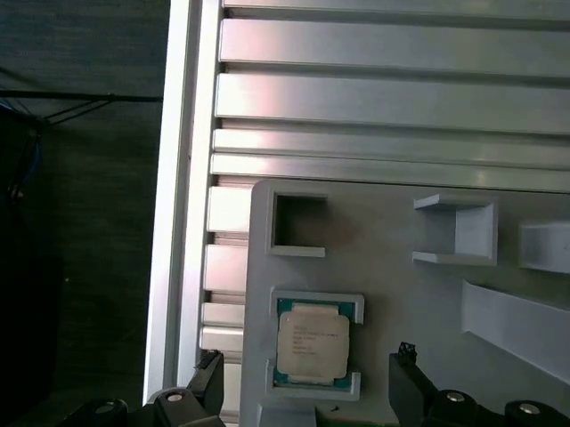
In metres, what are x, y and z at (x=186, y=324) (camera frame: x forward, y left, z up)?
(0.240, 0.066, -0.072)

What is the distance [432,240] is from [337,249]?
0.062m

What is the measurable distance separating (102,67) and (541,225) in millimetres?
1292

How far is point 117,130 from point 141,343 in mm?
674

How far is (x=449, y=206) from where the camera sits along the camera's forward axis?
20.6 cm

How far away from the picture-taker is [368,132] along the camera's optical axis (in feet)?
0.794

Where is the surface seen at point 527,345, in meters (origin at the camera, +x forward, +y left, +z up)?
(0.167, -0.117, -0.061)

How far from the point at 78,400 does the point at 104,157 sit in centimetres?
75.8

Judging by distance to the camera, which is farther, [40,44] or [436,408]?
[40,44]

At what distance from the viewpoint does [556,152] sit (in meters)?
0.236

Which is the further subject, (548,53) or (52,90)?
(52,90)

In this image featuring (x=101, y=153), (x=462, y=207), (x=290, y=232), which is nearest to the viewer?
(x=462, y=207)

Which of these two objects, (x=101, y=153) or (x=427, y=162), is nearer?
(x=427, y=162)

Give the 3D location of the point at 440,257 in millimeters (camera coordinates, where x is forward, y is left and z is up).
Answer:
(191, -85, -21)

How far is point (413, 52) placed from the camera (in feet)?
0.791

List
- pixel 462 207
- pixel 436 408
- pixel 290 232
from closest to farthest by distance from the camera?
pixel 436 408 → pixel 462 207 → pixel 290 232

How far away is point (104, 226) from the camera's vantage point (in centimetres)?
110.3

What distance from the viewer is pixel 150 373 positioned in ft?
0.786

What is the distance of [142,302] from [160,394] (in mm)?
1076

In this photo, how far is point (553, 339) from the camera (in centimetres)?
15.1

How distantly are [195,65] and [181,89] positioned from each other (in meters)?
0.022

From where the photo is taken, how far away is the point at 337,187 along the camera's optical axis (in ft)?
0.770

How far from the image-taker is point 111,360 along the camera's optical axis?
3.527ft
